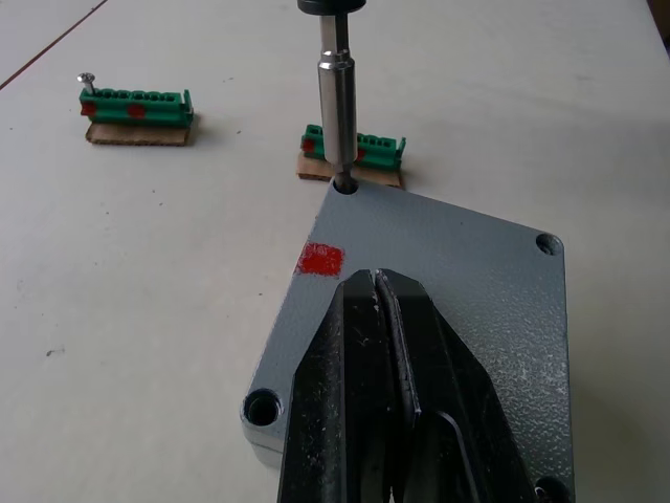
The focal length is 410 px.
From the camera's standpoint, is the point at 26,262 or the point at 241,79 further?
the point at 241,79

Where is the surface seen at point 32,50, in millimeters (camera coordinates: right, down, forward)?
(-170, -111, 227)

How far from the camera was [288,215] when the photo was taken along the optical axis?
18.6cm

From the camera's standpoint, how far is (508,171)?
0.219 m

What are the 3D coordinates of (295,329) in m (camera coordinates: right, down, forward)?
(-0.010, 0.019, 0.097)

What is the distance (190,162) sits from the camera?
0.197 metres

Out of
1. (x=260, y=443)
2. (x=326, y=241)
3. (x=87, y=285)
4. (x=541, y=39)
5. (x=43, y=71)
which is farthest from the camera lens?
(x=541, y=39)

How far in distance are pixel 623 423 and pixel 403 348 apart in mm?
132

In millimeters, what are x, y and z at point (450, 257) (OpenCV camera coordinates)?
(31, 2, 113)

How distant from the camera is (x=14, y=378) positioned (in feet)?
0.439

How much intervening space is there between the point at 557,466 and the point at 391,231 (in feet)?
0.220

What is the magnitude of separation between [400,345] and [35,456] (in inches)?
4.88

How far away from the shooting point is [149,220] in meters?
0.175

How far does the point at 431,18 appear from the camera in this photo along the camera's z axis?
301mm

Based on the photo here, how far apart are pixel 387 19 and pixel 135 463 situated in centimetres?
30.1

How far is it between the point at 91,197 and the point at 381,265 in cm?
14.1

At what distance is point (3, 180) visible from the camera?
177 mm

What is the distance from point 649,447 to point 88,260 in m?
0.220

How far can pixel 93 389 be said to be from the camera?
0.135m

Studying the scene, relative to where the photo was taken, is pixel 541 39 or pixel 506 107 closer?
pixel 506 107

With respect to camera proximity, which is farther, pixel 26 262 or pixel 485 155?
pixel 485 155

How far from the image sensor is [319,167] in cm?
20.0

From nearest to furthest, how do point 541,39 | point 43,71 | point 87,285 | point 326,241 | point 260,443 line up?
1. point 260,443
2. point 326,241
3. point 87,285
4. point 43,71
5. point 541,39
